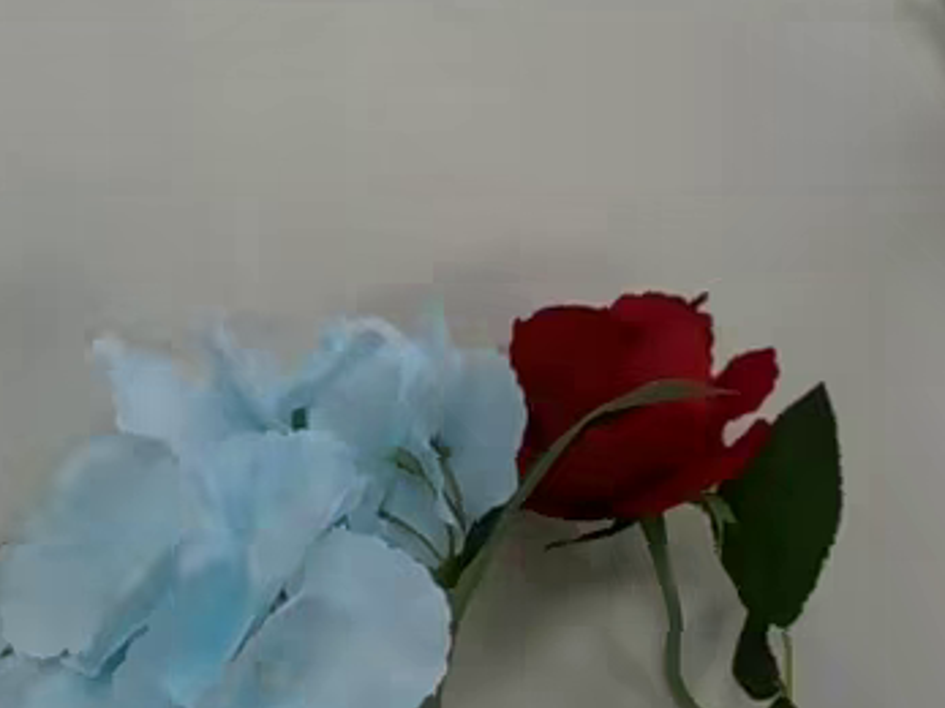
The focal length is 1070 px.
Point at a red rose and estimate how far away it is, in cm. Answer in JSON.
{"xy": [565, 366], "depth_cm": 30.5}
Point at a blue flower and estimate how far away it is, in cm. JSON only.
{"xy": [197, 652], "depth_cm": 21.0}
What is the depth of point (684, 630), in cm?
35.6
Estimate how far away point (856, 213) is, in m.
0.48
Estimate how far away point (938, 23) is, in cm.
57.6
